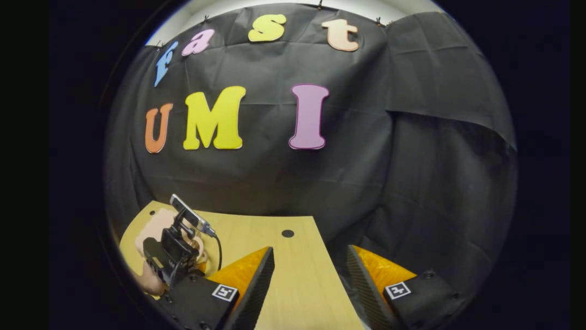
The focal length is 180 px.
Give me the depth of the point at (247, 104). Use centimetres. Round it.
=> 79 cm
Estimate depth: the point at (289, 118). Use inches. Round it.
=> 32 in
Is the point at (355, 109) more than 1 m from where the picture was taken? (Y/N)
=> N
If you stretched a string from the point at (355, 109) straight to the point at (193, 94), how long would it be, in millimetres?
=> 836 mm
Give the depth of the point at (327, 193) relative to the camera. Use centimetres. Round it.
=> 89 cm
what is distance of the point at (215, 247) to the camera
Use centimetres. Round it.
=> 60 cm
